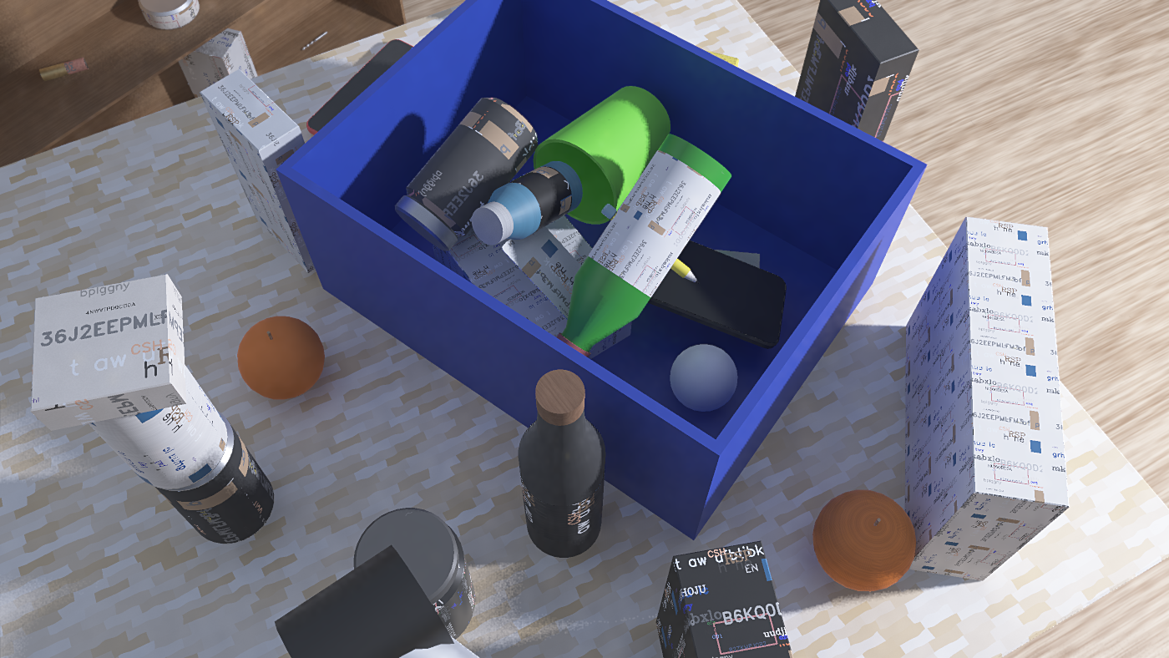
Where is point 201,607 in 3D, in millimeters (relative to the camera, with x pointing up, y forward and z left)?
(-213, 787, 293)

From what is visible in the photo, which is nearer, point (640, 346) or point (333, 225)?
point (333, 225)

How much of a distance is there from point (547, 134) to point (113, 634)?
1.915ft

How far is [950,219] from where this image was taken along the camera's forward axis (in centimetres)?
175.5

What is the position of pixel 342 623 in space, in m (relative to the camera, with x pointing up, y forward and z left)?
(-0.144, 0.502, 0.118)

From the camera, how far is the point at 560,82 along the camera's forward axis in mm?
994

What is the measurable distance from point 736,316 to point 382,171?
330 millimetres

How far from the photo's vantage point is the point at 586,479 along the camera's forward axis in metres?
0.69

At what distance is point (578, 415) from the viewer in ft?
2.06

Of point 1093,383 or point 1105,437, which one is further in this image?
point 1093,383

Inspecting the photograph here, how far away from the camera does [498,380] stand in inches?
32.43

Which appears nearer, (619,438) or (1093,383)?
(619,438)

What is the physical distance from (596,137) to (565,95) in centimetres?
18.1

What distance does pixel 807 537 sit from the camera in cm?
81.8

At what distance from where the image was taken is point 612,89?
37.49 inches

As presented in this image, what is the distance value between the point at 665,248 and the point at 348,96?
1.424 feet

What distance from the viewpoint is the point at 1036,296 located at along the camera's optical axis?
0.74m

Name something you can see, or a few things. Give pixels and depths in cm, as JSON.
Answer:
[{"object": "jar", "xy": [467, 172], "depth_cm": 83.1}]
